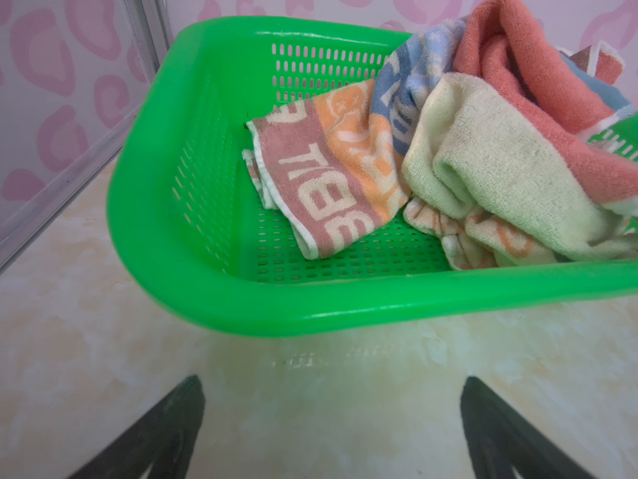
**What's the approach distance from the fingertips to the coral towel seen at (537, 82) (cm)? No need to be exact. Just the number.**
15

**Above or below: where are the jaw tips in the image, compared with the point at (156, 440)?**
Above.

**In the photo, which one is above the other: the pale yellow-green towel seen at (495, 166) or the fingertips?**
The pale yellow-green towel seen at (495, 166).

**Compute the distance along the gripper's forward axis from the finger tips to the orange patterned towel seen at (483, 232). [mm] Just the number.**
100

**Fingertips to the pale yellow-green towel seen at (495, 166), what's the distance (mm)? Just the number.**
158

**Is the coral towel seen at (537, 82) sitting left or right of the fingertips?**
right

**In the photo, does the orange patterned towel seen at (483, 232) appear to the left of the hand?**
No.

